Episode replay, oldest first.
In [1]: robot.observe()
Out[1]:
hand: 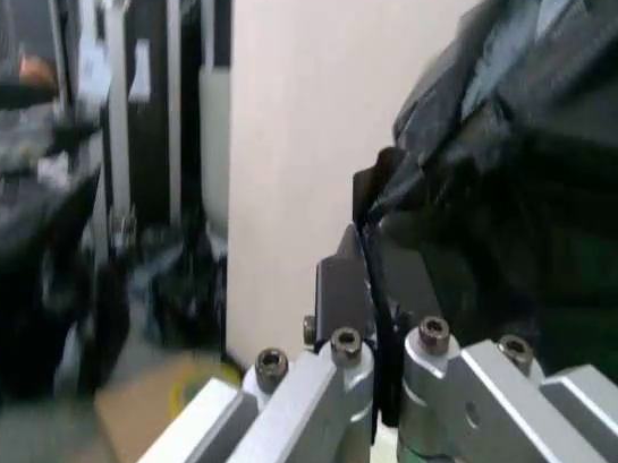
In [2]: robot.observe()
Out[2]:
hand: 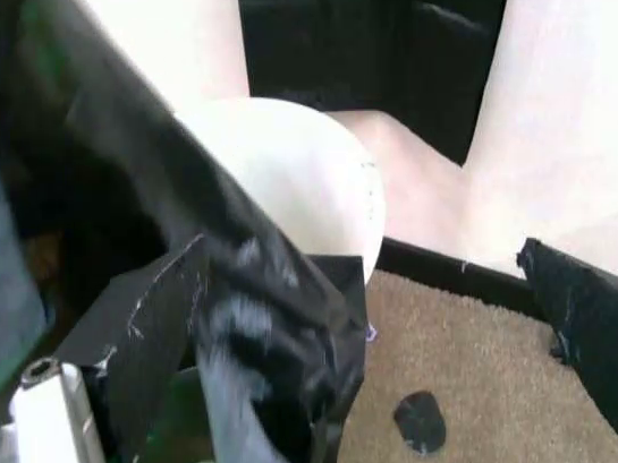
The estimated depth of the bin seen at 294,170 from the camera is 42 cm.
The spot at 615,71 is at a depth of 37 cm.
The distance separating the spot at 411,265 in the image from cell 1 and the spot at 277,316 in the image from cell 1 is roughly 52 cm.
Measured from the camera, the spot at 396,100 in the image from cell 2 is 46 cm away.
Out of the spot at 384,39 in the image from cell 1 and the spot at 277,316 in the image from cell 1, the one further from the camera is the spot at 277,316 in the image from cell 1.
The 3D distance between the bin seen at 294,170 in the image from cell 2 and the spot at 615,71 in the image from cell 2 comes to 35 cm.
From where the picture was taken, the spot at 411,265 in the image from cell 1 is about 12 cm away.
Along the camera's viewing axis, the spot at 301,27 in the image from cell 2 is 44 cm out.
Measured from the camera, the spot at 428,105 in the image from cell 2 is 43 cm away.
